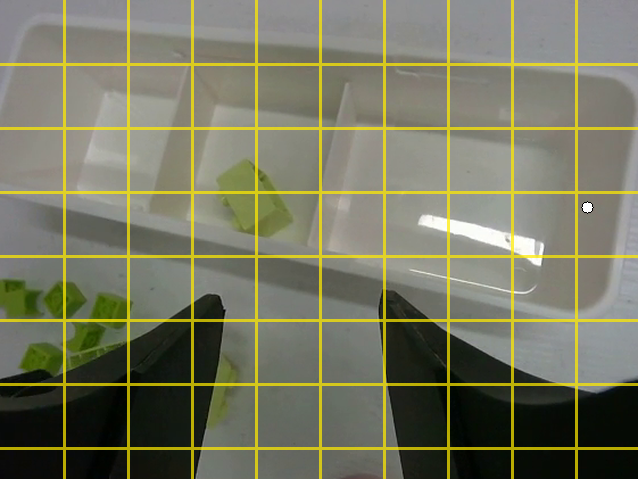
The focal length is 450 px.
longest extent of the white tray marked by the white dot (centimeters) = 29.1
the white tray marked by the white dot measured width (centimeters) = 9.6
